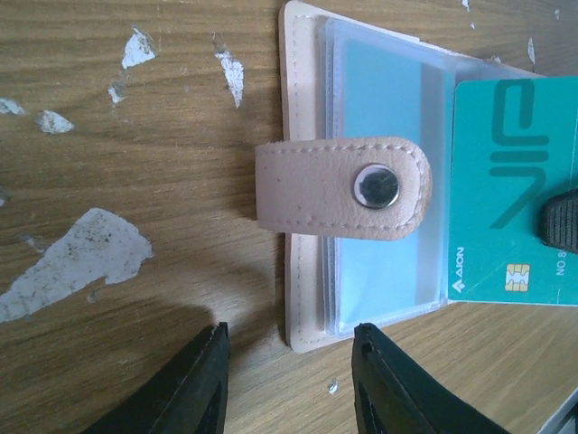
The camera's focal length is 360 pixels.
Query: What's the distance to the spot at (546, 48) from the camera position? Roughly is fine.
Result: Close to 19cm.
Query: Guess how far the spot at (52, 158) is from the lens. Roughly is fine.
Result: About 8cm from the camera.
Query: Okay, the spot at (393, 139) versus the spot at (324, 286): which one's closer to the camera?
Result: the spot at (393, 139)
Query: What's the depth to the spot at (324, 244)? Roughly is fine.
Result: Looks like 11cm.
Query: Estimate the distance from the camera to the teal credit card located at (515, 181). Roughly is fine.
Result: 13cm or so.
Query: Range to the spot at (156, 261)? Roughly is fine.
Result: Roughly 9cm.
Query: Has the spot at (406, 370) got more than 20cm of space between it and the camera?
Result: No.
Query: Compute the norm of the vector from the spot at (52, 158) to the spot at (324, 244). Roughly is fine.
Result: I get 7cm.
